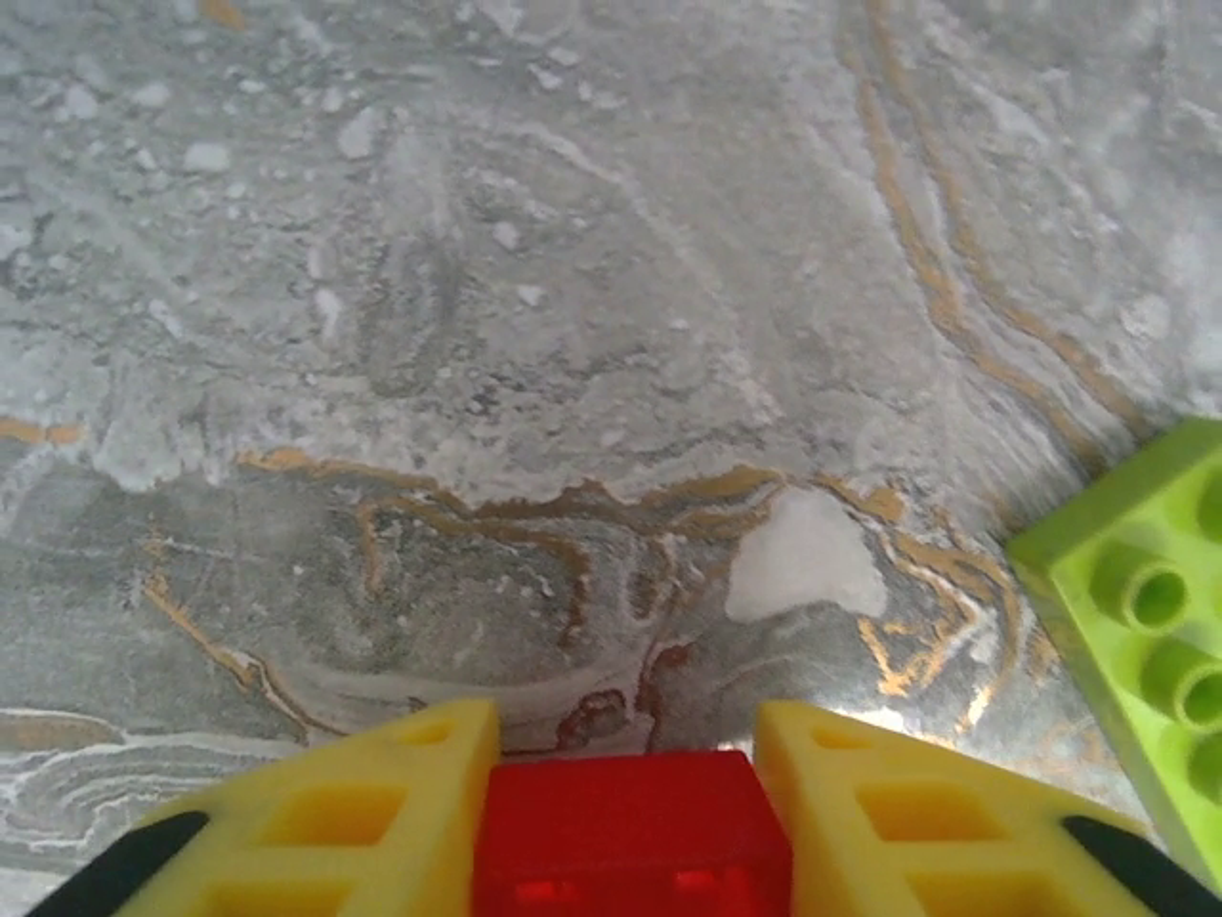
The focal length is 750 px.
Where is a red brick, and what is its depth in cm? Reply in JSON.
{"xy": [631, 841], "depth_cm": 7.6}
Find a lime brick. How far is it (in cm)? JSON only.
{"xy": [1146, 612], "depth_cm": 9.2}
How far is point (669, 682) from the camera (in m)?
0.10
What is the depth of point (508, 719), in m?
0.10
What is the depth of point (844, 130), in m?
0.09
